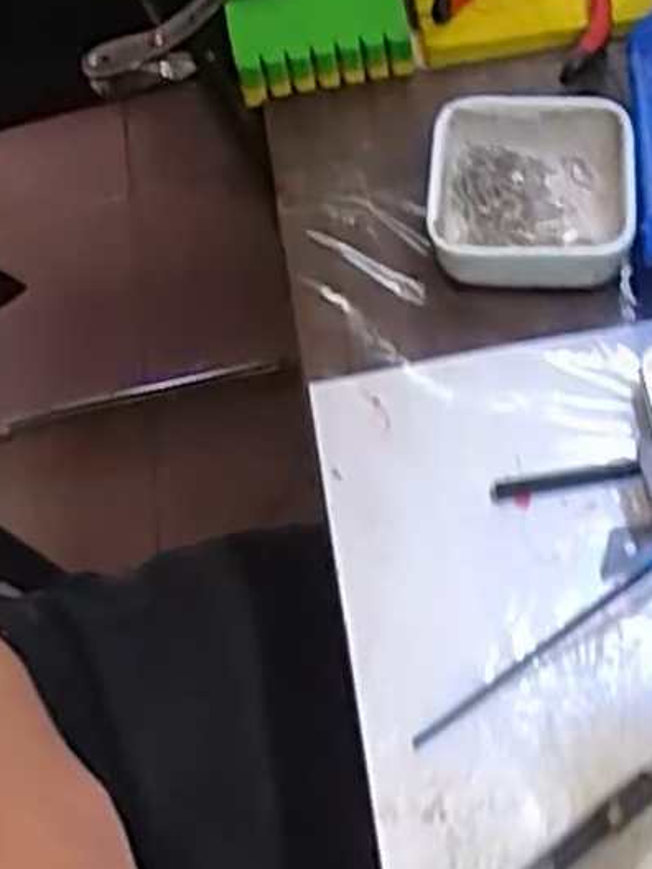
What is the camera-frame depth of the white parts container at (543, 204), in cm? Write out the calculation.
Opposite edges: (426, 193), (636, 193)
Real size parallel to the image plane: about 8.8 cm
Size in the image = 636 - 426 = 210 px
Focal length: about 1140 px
Distance from the camera = focal length * real size / size in the image = 1140 * 8.8 / 210 = 47.8 cm
